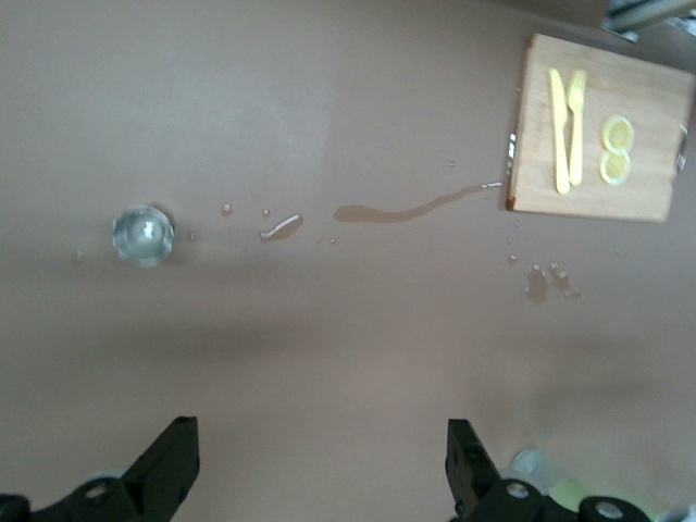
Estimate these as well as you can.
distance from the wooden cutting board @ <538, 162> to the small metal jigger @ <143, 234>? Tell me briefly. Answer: They're about 0.523 m apart.
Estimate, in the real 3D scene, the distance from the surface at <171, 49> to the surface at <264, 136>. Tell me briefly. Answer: The distance is about 0.126 m.
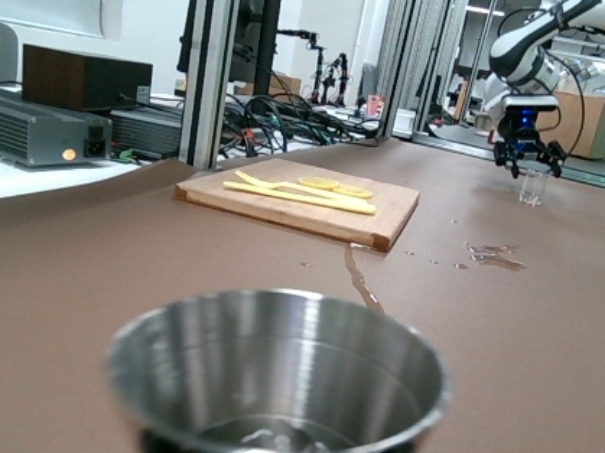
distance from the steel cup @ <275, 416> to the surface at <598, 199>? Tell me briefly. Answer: They're about 1.447 m apart.
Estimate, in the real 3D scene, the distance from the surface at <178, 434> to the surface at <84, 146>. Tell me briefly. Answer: The distance is about 0.666 m.
